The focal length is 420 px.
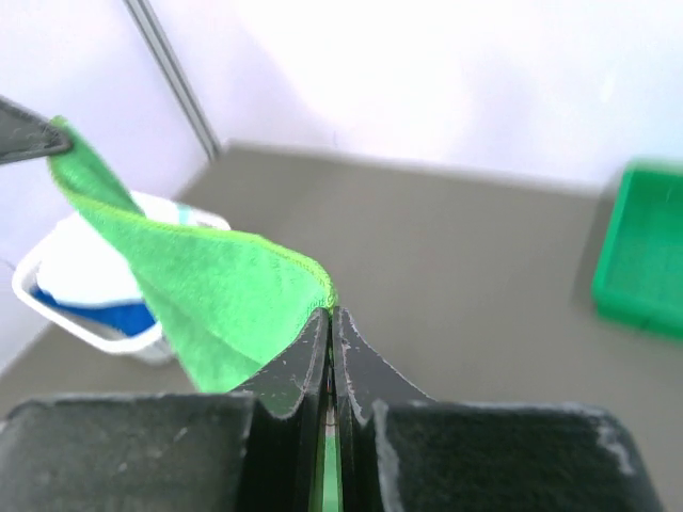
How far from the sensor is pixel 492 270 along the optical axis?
57.6 cm

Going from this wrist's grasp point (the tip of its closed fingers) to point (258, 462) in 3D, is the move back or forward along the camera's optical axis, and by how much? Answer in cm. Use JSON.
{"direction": "back", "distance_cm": 11.5}

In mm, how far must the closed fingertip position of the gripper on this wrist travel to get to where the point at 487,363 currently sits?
399

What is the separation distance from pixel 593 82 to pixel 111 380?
0.770 m

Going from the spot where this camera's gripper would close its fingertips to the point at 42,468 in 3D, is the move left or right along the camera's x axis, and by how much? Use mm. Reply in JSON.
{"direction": "left", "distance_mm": 18}

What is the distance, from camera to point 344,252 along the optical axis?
65.9cm

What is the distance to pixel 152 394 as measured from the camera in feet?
1.860

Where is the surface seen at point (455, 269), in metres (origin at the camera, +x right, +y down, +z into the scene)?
(0.161, 0.014, 0.592)

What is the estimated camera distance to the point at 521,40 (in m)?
0.531

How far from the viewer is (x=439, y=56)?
0.597 meters

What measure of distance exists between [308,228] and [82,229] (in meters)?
0.345

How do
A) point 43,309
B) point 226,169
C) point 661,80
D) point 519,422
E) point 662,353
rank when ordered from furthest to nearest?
point 226,169 → point 43,309 → point 661,80 → point 662,353 → point 519,422

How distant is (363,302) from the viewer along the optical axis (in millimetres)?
589

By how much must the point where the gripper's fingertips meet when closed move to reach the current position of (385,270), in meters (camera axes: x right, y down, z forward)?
(0.069, -0.004, 0.469)

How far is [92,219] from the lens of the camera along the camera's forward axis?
0.771 ft

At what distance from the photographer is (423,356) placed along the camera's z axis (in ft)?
1.692

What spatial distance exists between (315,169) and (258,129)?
0.576ft

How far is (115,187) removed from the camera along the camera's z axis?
261 millimetres

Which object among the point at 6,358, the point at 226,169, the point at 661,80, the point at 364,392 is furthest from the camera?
the point at 226,169

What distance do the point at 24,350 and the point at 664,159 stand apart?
1001 mm

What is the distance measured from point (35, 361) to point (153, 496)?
794mm

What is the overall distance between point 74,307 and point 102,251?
0.101m

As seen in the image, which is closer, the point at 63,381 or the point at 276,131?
the point at 63,381

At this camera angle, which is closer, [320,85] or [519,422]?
[519,422]

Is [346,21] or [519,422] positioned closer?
[519,422]

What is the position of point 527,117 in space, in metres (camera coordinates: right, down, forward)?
(0.270, -0.206, 0.602)

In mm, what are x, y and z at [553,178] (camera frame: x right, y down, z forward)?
(333, -127, 652)
